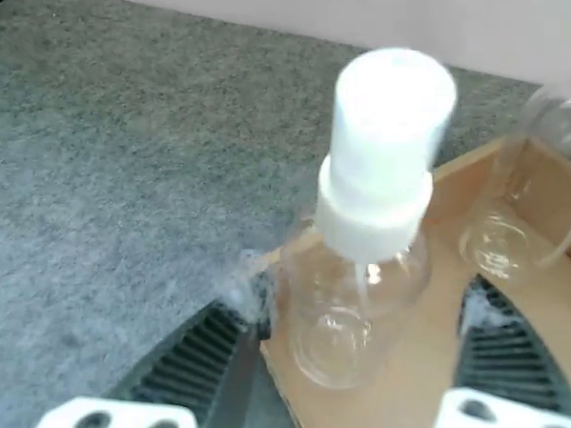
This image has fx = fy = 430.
Input: Is the spot at pixel [446, 382] nearer to the camera than the spot at pixel [35, 110], or the other way round?
Output: the spot at pixel [446, 382]
Input: Is the spot at pixel [38, 342] nearer to the camera than the spot at pixel [84, 35], or the other way round?
Output: the spot at pixel [38, 342]
Input: Is the spot at pixel [107, 243] nearer to the camera than the spot at pixel [570, 61], or the other way round?
Output: the spot at pixel [107, 243]
Input: Depth of the spot at pixel [537, 65] from the viewer (centimeters)?
Output: around 27.2 cm
Input: How far is the spot at pixel [537, 65] away from the spot at pixel [446, 382] (centimeters)?
Output: around 21.0 cm
Input: Can you estimate how far the spot at pixel [570, 61] is from the spot at pixel [38, 342] (centimeters)?
Output: around 33.0 cm
